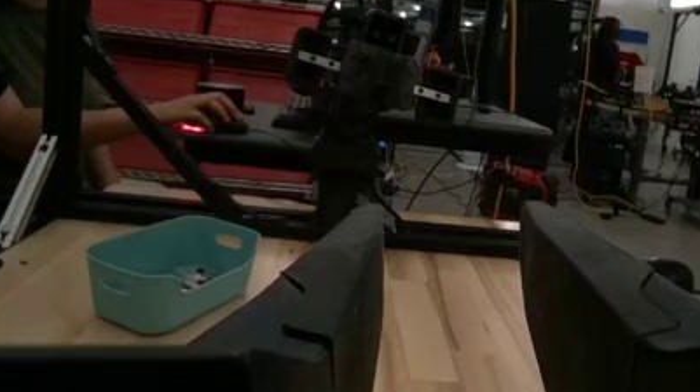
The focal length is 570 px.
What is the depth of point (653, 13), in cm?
508.1
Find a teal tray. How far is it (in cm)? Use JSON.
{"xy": [150, 295], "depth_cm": 46.5}
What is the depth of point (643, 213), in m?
4.31
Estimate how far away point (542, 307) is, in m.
0.09
